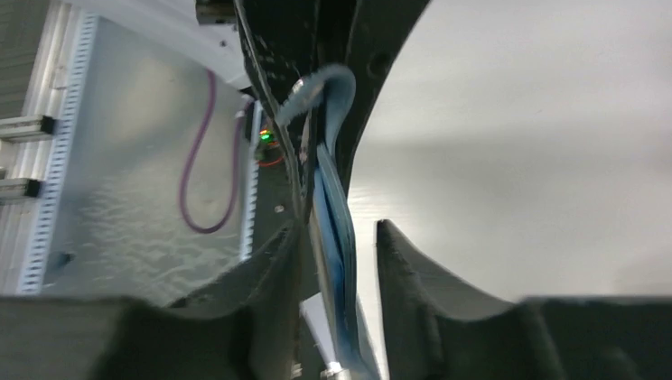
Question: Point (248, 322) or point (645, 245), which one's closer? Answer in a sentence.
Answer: Depth-wise, of point (645, 245) and point (248, 322), the nearer is point (248, 322).

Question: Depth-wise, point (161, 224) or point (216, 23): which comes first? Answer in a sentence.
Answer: Between point (161, 224) and point (216, 23), the lens is nearest to point (216, 23).

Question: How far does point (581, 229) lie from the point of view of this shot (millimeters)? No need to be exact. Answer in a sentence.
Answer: Seen from the camera, point (581, 229) lies at a depth of 388 mm.

